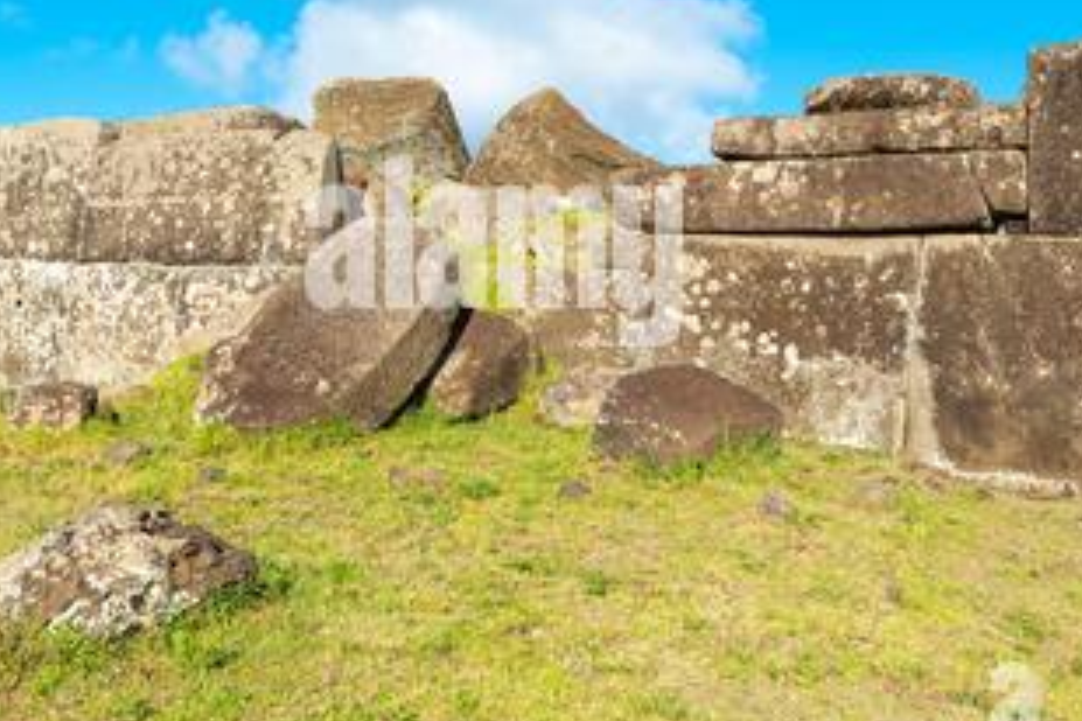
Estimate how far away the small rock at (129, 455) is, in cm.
820.3
